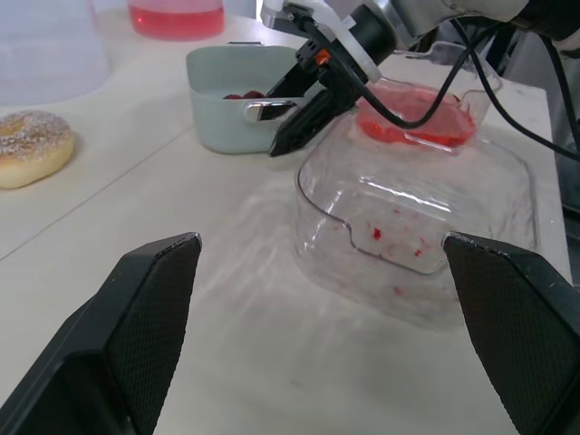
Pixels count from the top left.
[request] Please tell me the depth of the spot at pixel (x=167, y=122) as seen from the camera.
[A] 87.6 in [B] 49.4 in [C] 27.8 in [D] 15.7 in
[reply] [D] 15.7 in
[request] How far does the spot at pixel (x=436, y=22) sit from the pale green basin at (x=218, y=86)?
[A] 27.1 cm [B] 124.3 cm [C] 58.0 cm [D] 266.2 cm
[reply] [A] 27.1 cm
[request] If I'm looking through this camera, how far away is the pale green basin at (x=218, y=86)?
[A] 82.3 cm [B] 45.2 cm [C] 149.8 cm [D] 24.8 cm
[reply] [B] 45.2 cm
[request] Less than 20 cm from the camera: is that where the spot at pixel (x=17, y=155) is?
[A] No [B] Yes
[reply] [A] No
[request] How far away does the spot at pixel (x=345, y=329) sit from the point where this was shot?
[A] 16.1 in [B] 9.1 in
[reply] [B] 9.1 in
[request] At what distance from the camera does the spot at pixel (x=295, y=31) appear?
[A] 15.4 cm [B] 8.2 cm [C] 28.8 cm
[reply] [C] 28.8 cm
